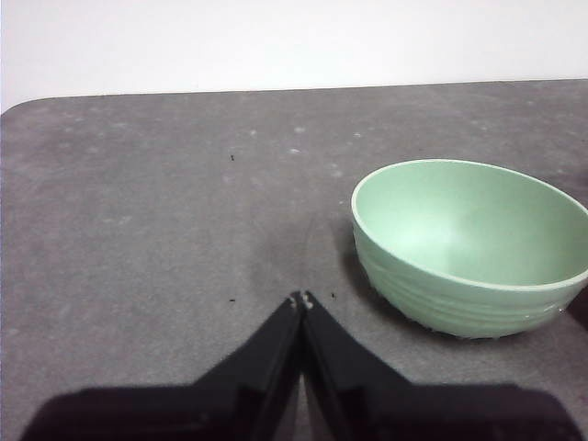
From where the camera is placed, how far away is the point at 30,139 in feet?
1.856

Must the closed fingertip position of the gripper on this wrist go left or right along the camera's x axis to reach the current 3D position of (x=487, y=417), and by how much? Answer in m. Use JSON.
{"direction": "right", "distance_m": 0.023}

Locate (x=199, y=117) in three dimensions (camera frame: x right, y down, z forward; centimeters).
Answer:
(-15.7, -16.1, 64.6)

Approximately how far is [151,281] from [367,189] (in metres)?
0.179

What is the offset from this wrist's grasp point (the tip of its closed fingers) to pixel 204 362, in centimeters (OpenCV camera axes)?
(-6.0, 6.1, 12.8)

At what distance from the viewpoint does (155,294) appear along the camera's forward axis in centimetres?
31.1

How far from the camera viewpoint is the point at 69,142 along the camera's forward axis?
21.77 inches

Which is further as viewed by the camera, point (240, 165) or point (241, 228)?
point (240, 165)

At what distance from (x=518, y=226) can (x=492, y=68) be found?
24.52 inches

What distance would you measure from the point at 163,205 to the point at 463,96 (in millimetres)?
563

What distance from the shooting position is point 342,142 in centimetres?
56.1

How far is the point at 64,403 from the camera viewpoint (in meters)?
0.055

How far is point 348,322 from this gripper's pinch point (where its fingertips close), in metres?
0.165

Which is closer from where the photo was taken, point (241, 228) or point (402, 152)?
point (241, 228)

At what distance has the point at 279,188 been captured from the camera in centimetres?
45.1

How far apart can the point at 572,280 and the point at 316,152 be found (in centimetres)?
36.3

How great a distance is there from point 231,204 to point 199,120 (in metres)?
0.261

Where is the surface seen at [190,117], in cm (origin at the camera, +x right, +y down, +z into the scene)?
(-17.1, -16.1, 64.6)

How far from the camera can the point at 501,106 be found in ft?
2.269

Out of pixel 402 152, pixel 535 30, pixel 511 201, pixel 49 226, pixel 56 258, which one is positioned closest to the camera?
pixel 511 201

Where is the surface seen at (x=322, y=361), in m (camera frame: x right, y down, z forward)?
(0.005, 0.029, 0.087)

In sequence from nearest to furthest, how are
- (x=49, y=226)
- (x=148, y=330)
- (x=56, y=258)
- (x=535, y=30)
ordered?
(x=148, y=330) < (x=56, y=258) < (x=49, y=226) < (x=535, y=30)

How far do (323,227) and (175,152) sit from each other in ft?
0.812

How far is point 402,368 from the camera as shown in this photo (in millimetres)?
258

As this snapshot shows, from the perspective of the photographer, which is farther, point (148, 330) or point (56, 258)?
point (56, 258)

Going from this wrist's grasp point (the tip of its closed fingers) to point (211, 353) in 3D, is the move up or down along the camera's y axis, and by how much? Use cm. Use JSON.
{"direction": "down", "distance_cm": 5.7}

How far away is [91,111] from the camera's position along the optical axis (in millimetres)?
662
